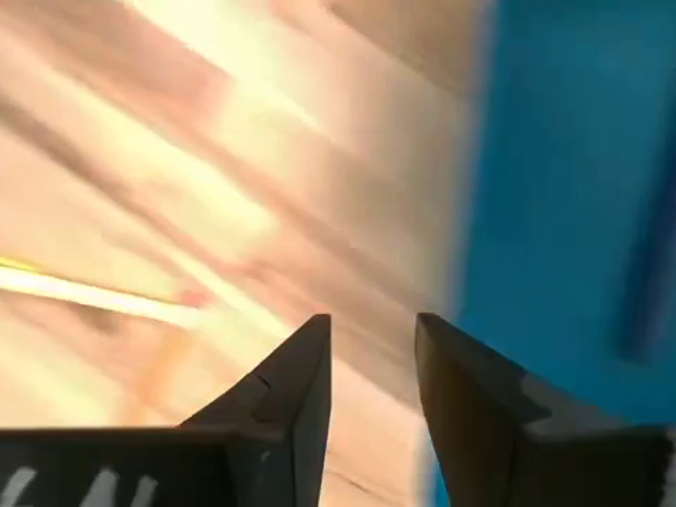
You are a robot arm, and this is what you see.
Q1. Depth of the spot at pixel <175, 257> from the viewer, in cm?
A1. 23.5 cm

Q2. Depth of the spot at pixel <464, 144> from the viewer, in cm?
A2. 19.6 cm

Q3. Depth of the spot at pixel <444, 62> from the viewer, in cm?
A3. 18.9 cm

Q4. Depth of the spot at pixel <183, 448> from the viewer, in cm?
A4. 3.4 cm

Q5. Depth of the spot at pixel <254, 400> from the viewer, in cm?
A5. 6.4 cm

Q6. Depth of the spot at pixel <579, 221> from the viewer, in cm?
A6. 19.5 cm

